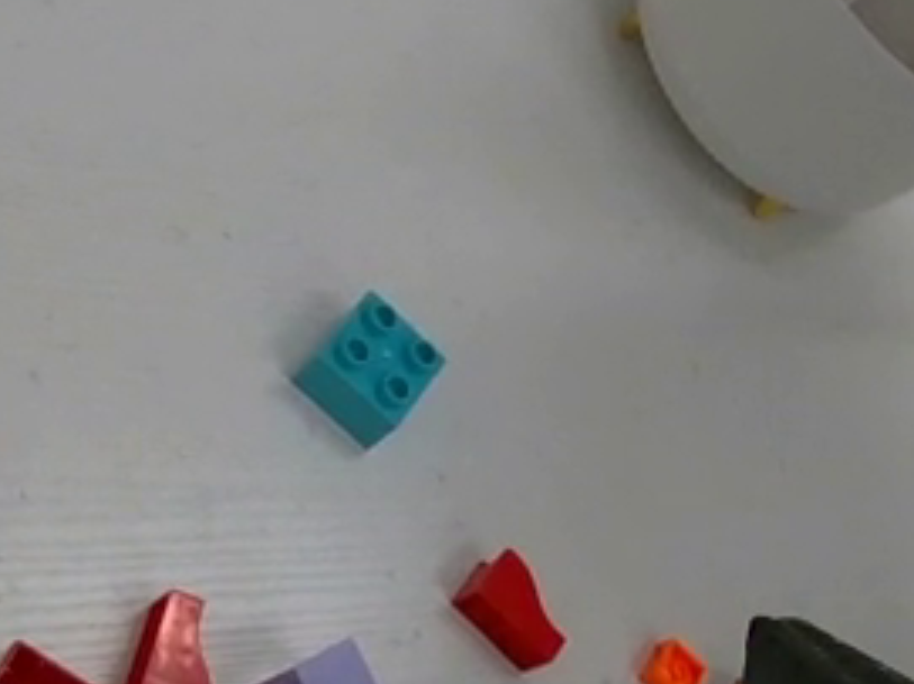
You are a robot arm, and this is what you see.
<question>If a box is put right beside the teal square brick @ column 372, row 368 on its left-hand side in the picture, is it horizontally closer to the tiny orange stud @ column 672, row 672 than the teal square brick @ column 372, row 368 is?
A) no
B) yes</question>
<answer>A</answer>
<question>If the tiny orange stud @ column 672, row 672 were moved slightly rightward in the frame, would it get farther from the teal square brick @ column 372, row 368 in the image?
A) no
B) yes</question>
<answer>B</answer>
